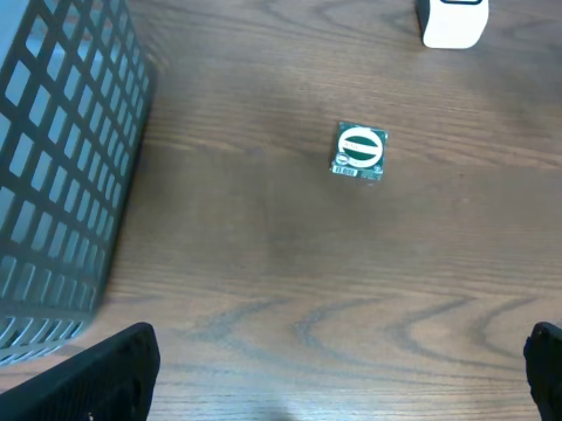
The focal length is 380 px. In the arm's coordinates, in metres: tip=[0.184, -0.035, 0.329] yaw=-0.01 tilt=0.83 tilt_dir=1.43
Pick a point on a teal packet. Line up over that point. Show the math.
Teal packet: at (361, 145)
Where the gripper would land: (289, 353)
Gap right in the image: about 0.074 m
Gap up in the image: about 0.249 m
Image right, in the arm's axes = (cos(yaw), sin(yaw)) = (cos(-0.01), sin(-0.01)) = (1.000, -0.010)
Image up, in the arm's axes = (-sin(yaw), cos(yaw)) = (0.010, 1.000)
Move = gap right * image right + gap up * image up = 0.074 * (1.000, -0.010) + 0.249 * (0.010, 1.000) = (0.076, 0.248) m
Goal = tip + move = (0.184, -0.035) + (0.076, 0.248) = (0.260, 0.213) m
Length of the move = sqrt(0.076^2 + 0.248^2) = 0.259 m
Lined up before moving (within 0.02 m)? 0.259 >= 0.02, so no
